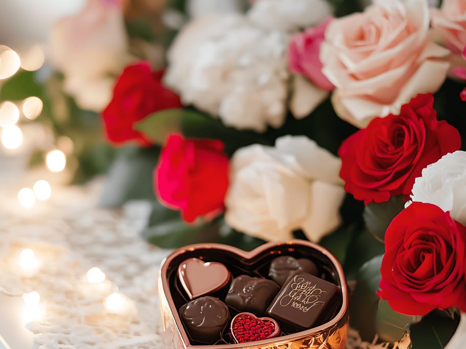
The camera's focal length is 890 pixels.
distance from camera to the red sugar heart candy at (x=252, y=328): 22.8 inches
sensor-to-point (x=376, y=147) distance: 23.5 inches
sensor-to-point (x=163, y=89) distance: 30.8 inches
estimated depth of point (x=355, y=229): 27.2 inches
